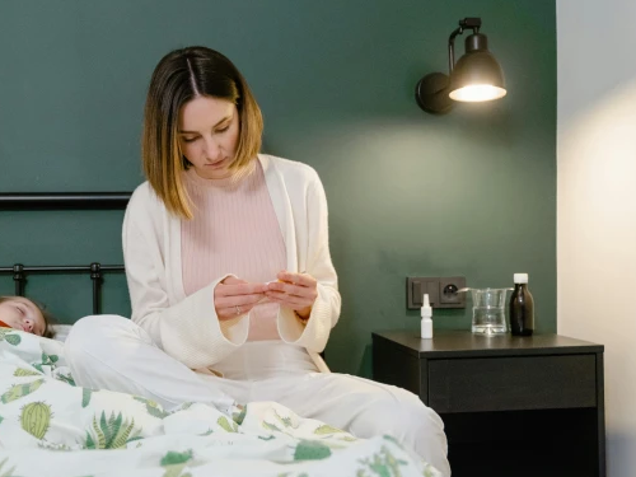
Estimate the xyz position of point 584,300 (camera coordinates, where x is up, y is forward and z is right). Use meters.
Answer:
(-0.16, 2.01, 0.70)

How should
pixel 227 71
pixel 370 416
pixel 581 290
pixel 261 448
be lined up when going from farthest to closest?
pixel 581 290, pixel 227 71, pixel 370 416, pixel 261 448

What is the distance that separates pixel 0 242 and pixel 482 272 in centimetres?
130

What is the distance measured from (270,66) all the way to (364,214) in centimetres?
48

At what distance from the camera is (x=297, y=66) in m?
2.03

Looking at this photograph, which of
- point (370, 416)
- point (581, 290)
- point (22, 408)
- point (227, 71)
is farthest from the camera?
point (581, 290)

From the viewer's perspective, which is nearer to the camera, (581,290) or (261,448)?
(261,448)

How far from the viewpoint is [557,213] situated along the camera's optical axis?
2159mm

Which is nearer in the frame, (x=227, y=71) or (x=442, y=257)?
(x=227, y=71)

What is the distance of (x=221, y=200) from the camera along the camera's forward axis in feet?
5.93

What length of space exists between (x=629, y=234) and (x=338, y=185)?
0.73m

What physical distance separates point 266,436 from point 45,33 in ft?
4.46

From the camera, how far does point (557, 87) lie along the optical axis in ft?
7.12

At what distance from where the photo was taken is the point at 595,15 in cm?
196

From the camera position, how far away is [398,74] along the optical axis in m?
2.09

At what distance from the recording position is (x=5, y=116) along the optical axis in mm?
1879

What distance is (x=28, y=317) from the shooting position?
1.68m

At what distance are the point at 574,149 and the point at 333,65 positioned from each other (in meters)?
0.69

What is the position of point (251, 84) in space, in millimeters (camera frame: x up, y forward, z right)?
(415, 2008, -181)

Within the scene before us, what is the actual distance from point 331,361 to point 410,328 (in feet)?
0.79

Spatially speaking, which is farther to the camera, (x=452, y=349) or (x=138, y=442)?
(x=452, y=349)

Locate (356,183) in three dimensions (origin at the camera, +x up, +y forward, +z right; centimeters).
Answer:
(15, 205, 10)

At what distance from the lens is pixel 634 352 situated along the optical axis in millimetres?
1789
